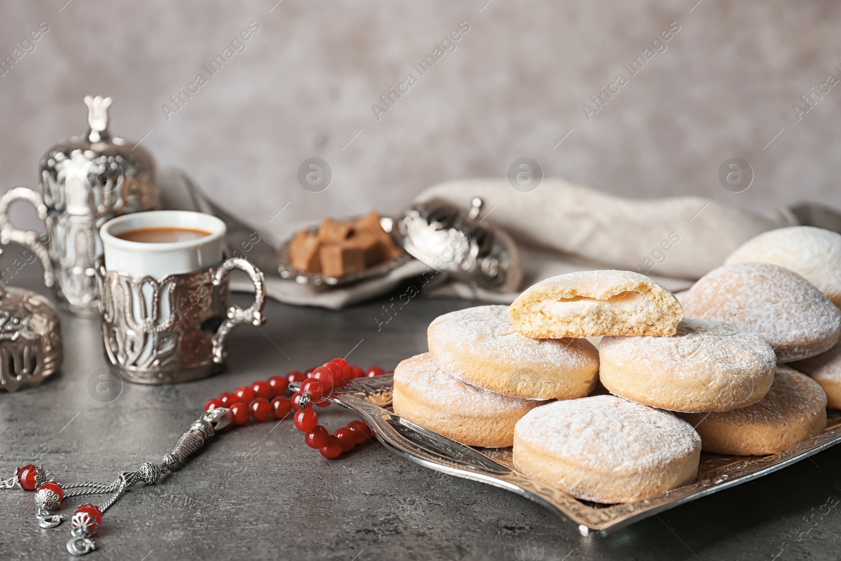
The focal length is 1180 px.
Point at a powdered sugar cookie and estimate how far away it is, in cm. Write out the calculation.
Pixel: (606, 449)
Endpoints: (514, 441), (699, 456)
Span in the image = √((699 − 514)² + (456 − 441)²) = 186 px
True span ≈ 6.5 cm
Distance from the camera = focal length × true span ÷ span in the image = 1180 × 6.5 ÷ 186 = 41.2 cm
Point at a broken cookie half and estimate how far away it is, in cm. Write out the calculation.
Pixel: (595, 307)
Endpoints: (508, 308), (679, 305)
Span in the image = √((679 − 508)² + (308 − 305)²) = 171 px
True span ≈ 6.4 cm
Distance from the camera = focal length × true span ÷ span in the image = 1180 × 6.4 ÷ 171 = 44.2 cm
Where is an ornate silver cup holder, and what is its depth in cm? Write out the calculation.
Pixel: (172, 321)
Endpoints: (103, 338), (265, 299)
Span in the image = √((265 − 103)² + (338 − 299)²) = 167 px
True span ≈ 7.4 cm
Distance from the camera = focal length × true span ÷ span in the image = 1180 × 7.4 ÷ 167 = 52.3 cm
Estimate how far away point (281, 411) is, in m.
0.500
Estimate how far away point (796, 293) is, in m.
0.473
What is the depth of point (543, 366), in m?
0.434
